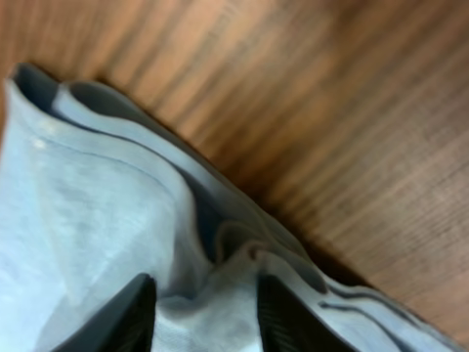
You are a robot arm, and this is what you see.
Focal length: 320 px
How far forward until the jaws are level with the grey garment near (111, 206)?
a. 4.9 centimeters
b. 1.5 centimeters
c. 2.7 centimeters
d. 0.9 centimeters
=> c.
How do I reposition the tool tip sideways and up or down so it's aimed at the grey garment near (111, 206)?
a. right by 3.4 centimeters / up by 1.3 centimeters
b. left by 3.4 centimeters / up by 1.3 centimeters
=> b.
